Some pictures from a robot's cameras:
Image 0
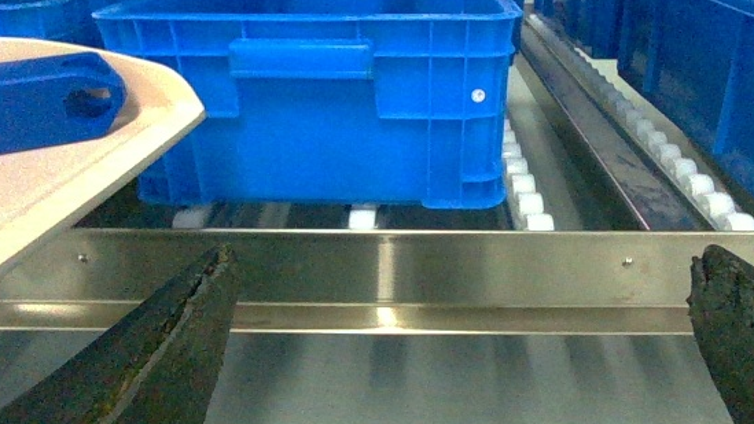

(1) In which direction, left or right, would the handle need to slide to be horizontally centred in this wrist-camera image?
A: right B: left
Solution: A: right
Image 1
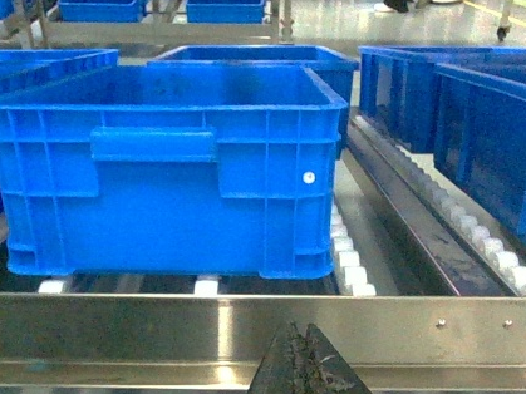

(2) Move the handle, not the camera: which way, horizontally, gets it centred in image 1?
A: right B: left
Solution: A: right
